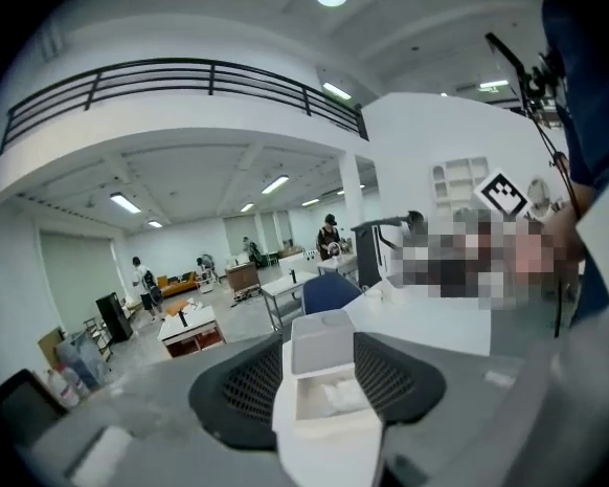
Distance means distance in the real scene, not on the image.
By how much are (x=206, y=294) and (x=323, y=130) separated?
4980mm

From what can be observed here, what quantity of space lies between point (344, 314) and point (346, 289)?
19.91 inches

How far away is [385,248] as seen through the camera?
1967mm

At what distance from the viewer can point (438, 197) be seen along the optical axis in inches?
80.40

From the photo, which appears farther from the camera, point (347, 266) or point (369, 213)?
point (369, 213)

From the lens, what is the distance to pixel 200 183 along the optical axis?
9.764 ft

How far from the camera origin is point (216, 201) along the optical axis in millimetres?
4316

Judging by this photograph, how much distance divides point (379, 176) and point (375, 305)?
3179 mm

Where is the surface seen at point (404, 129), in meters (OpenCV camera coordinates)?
(1.746, -2.096, 2.208)

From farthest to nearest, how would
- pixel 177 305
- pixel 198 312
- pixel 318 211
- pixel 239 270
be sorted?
pixel 318 211, pixel 239 270, pixel 177 305, pixel 198 312

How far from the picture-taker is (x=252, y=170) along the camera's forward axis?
310.2cm

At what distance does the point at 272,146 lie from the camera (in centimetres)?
234.7

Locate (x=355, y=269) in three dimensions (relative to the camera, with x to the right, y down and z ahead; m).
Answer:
(0.896, 0.459, 2.666)

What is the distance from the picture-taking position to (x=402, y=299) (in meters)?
0.599

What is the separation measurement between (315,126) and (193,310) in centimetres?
388.9

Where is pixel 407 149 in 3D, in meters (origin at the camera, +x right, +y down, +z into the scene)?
(1.807, -1.730, 2.295)

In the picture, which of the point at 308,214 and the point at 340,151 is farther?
the point at 308,214

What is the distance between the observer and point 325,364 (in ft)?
1.062

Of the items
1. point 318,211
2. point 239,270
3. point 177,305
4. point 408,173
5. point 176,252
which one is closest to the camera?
point 408,173

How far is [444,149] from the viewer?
1.750 meters

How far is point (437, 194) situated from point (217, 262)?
6.319 meters

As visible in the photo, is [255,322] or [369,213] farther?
[369,213]

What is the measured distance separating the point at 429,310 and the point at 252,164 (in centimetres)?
335.6
